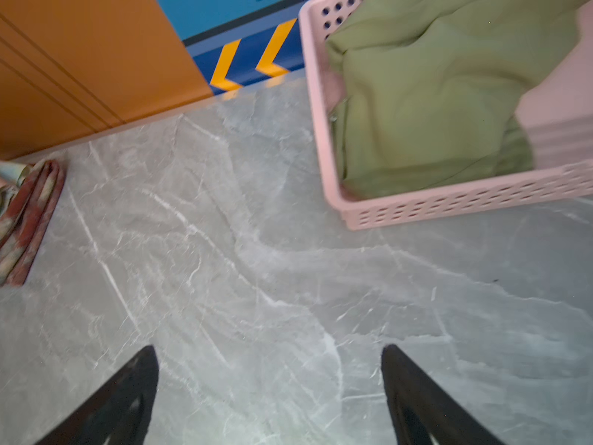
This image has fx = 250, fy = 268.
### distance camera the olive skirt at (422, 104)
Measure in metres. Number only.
0.253

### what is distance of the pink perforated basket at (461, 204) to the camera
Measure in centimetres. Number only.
23.5

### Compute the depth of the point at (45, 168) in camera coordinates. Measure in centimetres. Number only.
39.1

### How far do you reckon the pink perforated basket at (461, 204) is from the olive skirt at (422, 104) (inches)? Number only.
3.8

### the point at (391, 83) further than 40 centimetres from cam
No

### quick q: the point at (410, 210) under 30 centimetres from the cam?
Yes

